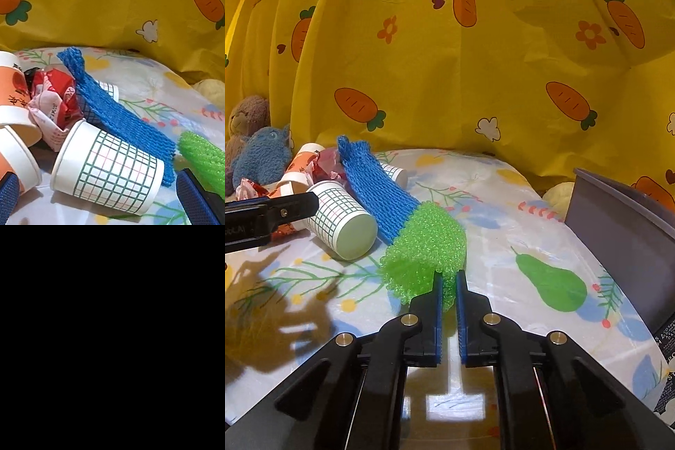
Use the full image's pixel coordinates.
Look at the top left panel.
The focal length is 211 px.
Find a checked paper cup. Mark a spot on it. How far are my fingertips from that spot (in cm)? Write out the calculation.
Where the fingertips would meet: pixel (97, 172), depth ≈ 13.1 cm
Checked paper cup: pixel (114, 169), depth ≈ 14.6 cm
Ahead = object depth - fingertip depth = 14.6 - 13.1 = 1.5 cm
Right of the fingertips ≈ 1.2 cm
Down from the fingertips ≈ 0.2 cm
Total distance = √(ahead² + right² + down²) = √(1.5² + 1.2² + 0.2²) = 1.9 cm
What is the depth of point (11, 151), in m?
0.136
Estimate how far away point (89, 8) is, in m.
0.395
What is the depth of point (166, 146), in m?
0.240
